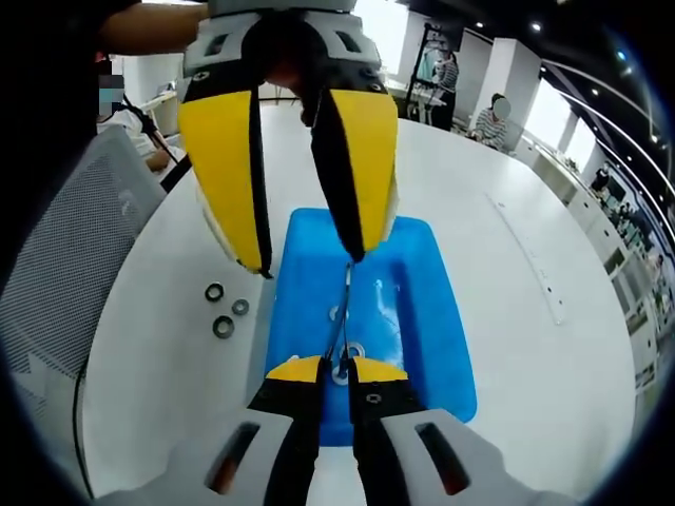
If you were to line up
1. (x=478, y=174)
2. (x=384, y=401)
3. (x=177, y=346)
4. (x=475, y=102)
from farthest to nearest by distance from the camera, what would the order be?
(x=475, y=102) → (x=478, y=174) → (x=177, y=346) → (x=384, y=401)

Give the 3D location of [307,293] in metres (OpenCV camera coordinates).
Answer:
(-0.027, 0.031, 0.190)

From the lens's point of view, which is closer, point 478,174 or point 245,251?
point 245,251

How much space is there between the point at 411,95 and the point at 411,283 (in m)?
2.117

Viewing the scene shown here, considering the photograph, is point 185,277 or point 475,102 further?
point 475,102

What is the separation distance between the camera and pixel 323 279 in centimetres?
20.1

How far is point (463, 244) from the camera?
263mm

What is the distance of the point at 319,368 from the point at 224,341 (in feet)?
0.339

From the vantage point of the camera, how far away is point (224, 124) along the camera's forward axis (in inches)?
1.69

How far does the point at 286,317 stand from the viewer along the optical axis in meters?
0.155

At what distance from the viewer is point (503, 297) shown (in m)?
0.213

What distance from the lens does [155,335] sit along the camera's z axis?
140 mm

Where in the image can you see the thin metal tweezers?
[345,306]

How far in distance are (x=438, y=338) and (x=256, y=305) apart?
0.487ft

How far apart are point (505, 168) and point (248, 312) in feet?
2.697

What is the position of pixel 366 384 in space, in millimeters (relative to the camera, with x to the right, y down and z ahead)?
(11, 51, 79)

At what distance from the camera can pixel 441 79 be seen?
1.270 m

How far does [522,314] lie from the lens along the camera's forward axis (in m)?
0.199
